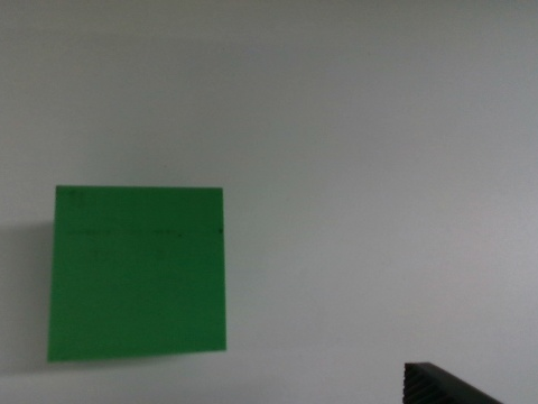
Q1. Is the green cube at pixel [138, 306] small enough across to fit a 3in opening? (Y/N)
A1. Y

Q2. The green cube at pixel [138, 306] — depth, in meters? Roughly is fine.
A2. Around 0.15m.

